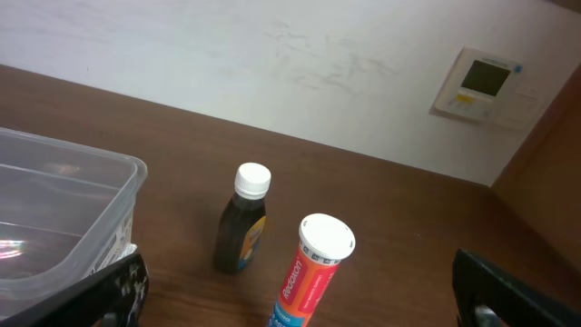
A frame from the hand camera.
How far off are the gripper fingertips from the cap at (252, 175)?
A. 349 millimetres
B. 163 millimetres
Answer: B
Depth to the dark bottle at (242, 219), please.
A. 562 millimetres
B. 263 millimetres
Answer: B
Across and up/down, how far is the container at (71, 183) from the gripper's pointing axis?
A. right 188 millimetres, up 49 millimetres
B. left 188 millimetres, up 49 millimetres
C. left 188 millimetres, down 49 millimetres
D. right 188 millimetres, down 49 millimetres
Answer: C
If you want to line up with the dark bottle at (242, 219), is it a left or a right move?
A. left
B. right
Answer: A
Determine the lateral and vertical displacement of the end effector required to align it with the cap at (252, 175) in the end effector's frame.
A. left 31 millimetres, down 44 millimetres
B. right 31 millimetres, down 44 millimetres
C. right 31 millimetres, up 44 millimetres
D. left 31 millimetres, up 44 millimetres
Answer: A
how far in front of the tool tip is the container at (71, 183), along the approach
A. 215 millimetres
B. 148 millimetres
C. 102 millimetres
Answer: B
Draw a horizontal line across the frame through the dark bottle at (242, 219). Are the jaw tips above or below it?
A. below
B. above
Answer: A
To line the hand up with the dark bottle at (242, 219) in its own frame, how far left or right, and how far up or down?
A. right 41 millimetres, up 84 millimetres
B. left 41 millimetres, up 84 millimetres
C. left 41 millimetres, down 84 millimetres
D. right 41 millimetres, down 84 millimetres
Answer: C
